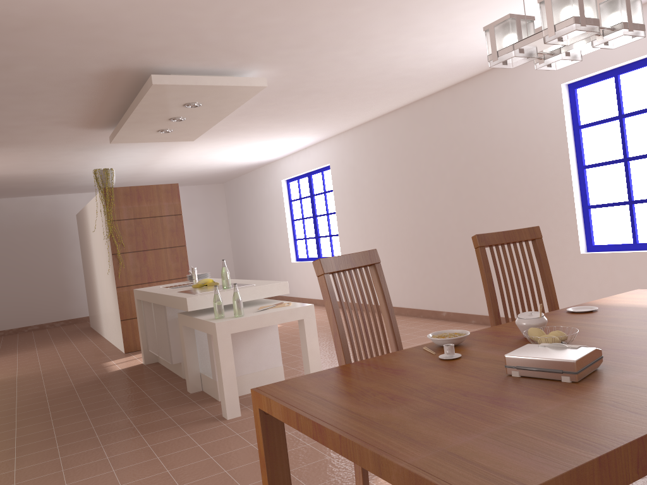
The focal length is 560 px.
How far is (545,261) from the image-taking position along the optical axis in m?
2.45

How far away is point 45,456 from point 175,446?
2.75 ft

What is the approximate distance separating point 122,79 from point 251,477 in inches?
121

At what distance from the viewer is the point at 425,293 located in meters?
6.59

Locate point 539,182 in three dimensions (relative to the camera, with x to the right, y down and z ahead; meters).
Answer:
(1.93, -0.54, 5.00)

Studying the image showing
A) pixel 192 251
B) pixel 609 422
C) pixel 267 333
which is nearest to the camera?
pixel 609 422

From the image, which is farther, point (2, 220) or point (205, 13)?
point (2, 220)

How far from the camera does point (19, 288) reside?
34.0ft

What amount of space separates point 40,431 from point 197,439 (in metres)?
1.38

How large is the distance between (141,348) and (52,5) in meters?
3.85

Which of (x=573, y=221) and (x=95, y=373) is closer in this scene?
(x=573, y=221)

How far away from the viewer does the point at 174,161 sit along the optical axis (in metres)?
8.47

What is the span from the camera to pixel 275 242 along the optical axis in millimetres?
10213

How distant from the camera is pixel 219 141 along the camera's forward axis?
7282mm

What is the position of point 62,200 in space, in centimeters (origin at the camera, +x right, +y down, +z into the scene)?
(-502, -81, 1077)

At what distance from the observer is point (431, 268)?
21.1 feet

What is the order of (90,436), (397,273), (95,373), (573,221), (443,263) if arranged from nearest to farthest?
(90,436), (573,221), (95,373), (443,263), (397,273)

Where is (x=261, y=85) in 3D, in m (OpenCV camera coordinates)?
(-0.49, -1.24, 4.44)

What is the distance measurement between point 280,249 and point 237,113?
4451mm

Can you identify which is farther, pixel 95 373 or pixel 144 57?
pixel 95 373

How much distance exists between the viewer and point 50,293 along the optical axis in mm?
10600

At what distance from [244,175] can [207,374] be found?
7.27 meters

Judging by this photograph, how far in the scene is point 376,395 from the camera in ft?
4.48
